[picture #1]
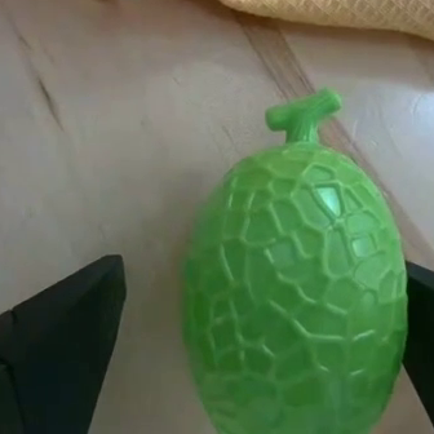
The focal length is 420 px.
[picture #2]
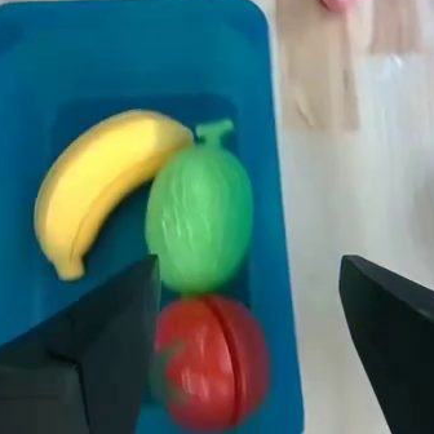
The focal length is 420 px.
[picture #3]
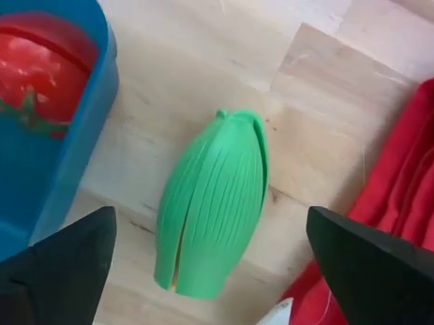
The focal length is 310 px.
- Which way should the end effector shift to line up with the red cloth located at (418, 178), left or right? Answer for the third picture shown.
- Right.
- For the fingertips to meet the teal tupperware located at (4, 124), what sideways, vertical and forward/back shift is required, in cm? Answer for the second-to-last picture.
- 11.0 centimeters left; 2.1 centimeters up; 9.6 centimeters forward.
